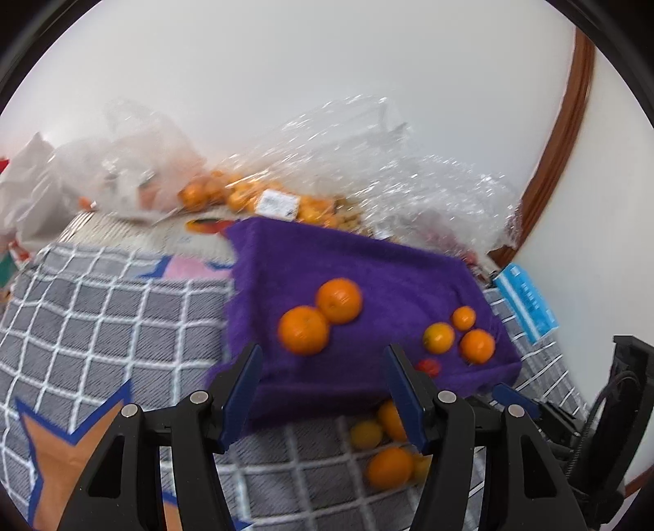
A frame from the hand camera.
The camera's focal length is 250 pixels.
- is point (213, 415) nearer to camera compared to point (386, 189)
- Yes
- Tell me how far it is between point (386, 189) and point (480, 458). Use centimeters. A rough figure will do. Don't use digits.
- Thirty-seven centimetres
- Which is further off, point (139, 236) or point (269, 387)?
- Point (139, 236)
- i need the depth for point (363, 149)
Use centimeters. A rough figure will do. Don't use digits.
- Thirty-four centimetres
